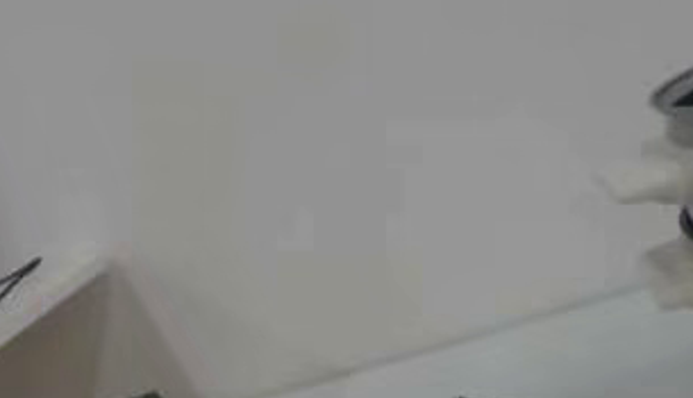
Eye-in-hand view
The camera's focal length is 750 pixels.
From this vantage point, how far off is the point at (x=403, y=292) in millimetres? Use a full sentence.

The point at (x=403, y=292) has a depth from the camera of 777 millimetres.

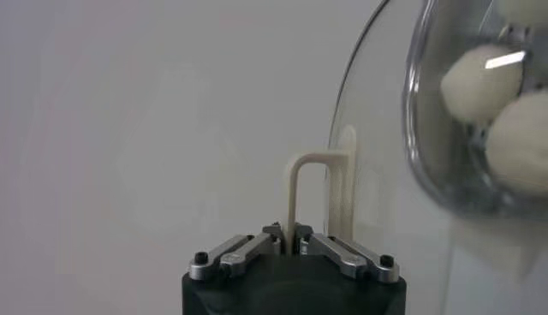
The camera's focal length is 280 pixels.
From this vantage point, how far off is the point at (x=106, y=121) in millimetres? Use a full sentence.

The point at (x=106, y=121) has a depth from the camera of 579 millimetres.

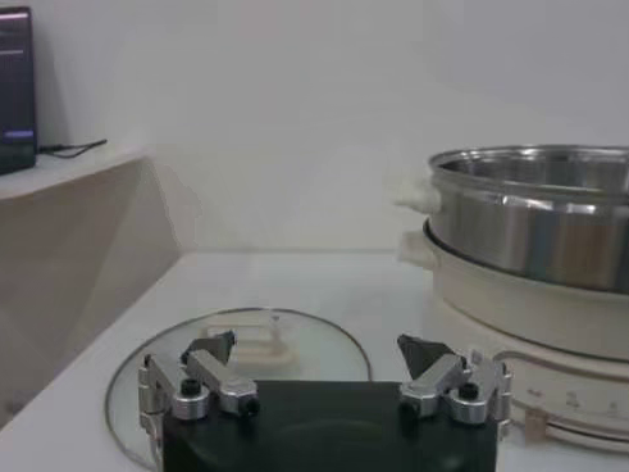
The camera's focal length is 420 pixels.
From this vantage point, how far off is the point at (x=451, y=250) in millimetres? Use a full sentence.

The point at (x=451, y=250) has a depth from the camera of 391 millimetres.

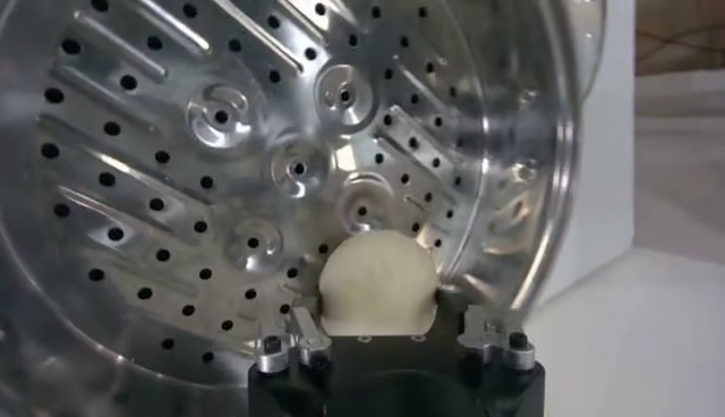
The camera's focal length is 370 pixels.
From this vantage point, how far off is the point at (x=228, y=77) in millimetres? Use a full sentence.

The point at (x=228, y=77) has a depth from the camera of 194 millimetres.

